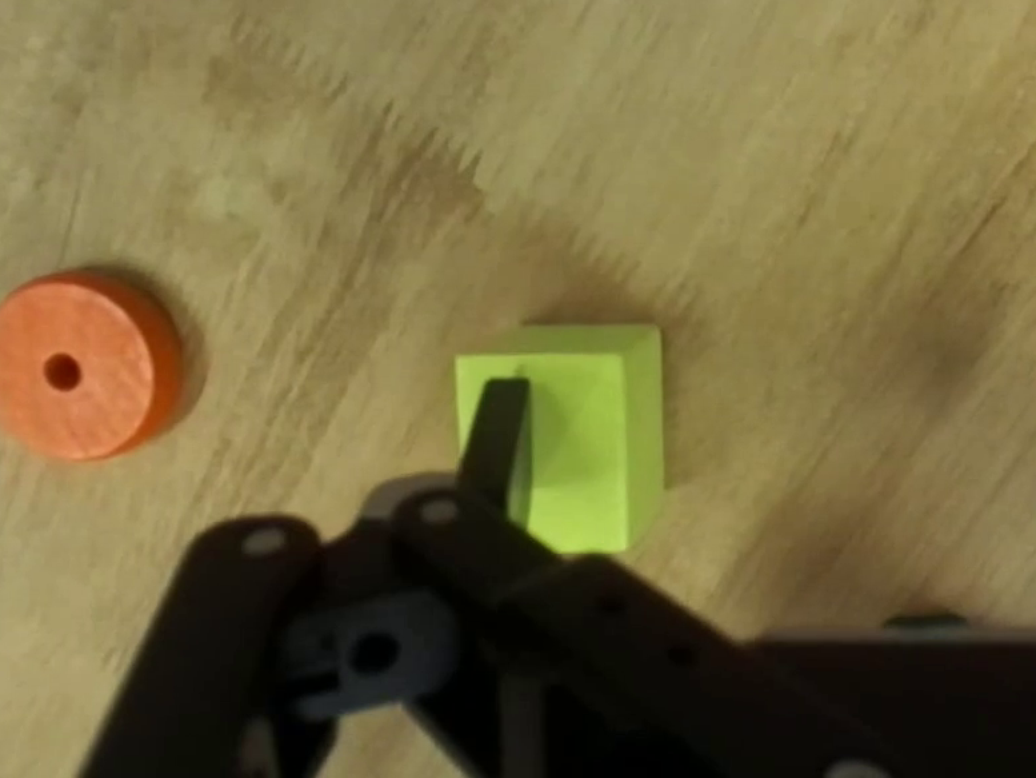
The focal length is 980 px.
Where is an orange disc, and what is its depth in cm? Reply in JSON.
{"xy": [79, 359], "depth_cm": 18.6}
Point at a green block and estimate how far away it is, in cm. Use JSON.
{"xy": [588, 366], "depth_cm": 15.8}
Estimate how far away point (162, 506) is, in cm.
20.1
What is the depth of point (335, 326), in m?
0.191
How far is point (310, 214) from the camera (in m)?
0.188
